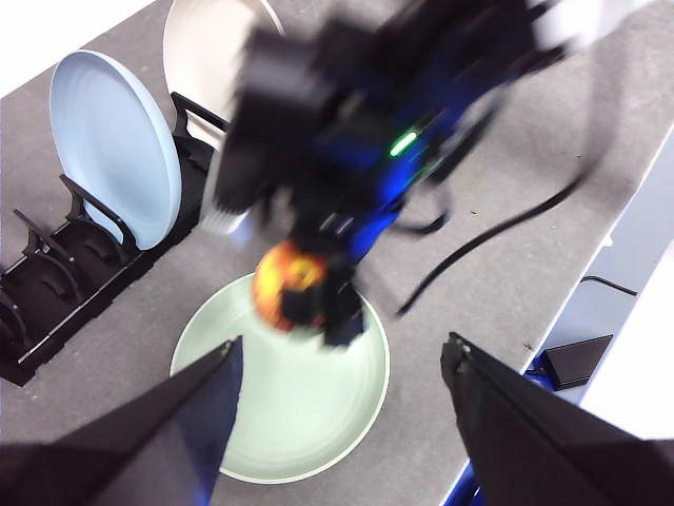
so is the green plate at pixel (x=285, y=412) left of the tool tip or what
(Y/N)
Y
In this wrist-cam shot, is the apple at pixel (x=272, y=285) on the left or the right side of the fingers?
left
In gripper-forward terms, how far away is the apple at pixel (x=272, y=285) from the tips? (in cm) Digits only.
16.0
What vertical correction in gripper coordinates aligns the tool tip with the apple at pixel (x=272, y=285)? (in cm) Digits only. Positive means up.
-5.2
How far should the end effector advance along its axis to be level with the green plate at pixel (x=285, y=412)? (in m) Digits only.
0.241
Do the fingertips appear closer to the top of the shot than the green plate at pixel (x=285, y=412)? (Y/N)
Y
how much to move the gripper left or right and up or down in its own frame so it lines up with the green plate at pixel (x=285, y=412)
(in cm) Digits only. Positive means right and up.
[-5.3, -21.5]
